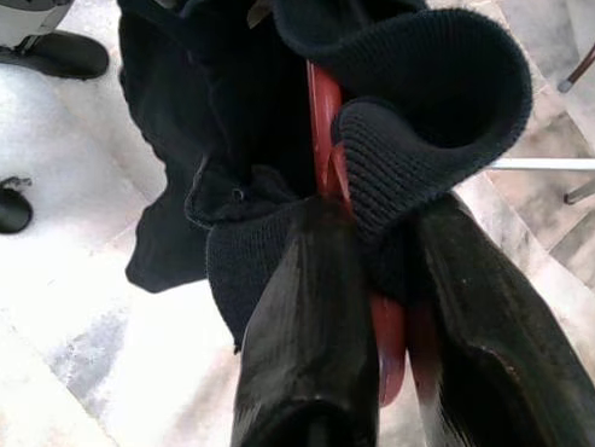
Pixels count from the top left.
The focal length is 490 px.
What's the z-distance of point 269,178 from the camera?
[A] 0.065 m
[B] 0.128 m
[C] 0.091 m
[B] 0.128 m
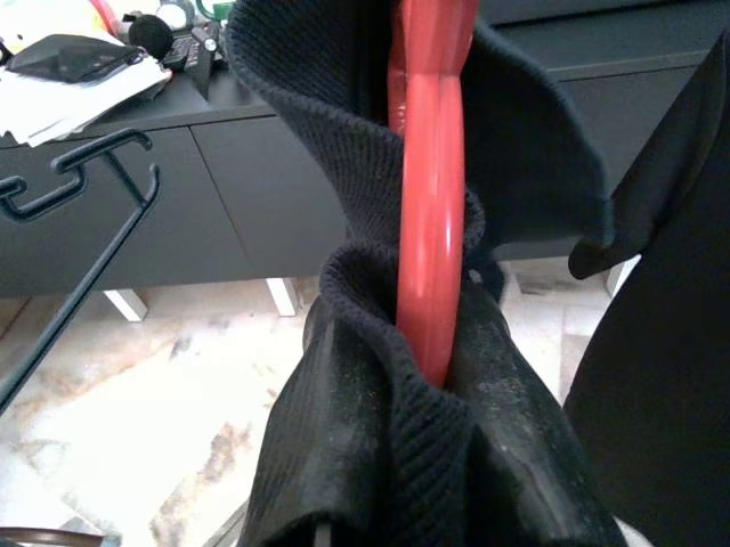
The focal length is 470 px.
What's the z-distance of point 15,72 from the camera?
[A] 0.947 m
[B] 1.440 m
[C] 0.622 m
[C] 0.622 m
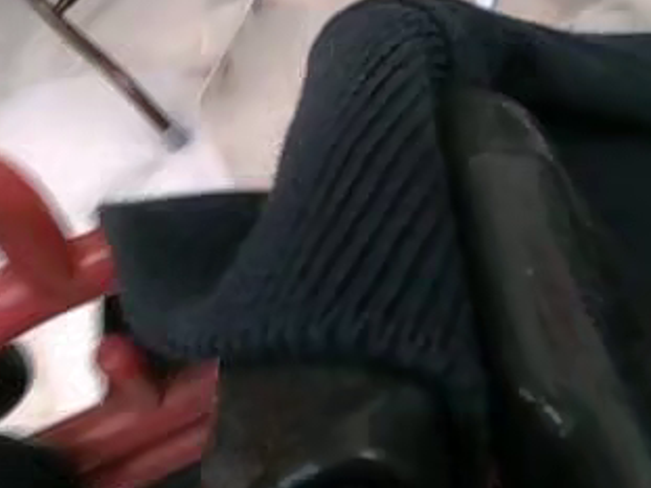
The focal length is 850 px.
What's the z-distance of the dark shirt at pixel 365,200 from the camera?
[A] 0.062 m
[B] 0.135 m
[A] 0.062 m
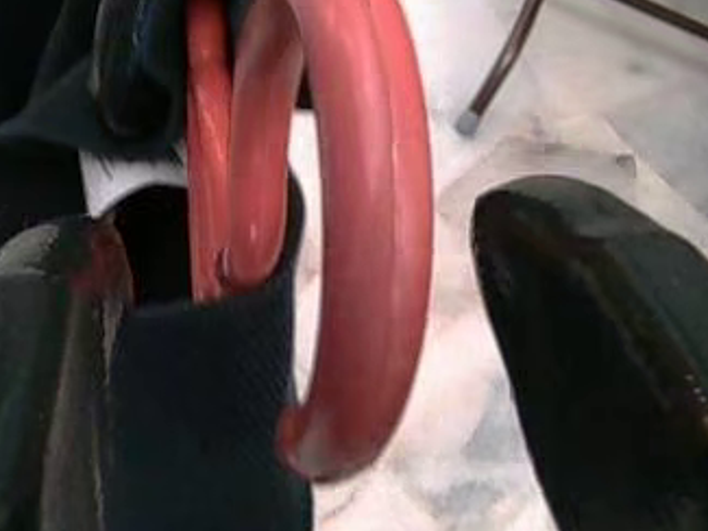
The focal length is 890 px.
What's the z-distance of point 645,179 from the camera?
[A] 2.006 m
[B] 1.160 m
[B] 1.160 m
